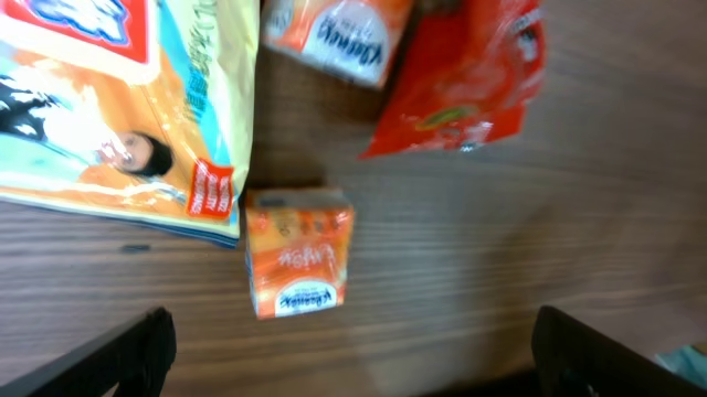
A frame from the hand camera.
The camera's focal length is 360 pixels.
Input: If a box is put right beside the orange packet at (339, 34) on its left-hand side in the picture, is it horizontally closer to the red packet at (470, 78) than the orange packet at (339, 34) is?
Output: no
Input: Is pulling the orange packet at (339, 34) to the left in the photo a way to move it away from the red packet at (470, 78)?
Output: yes
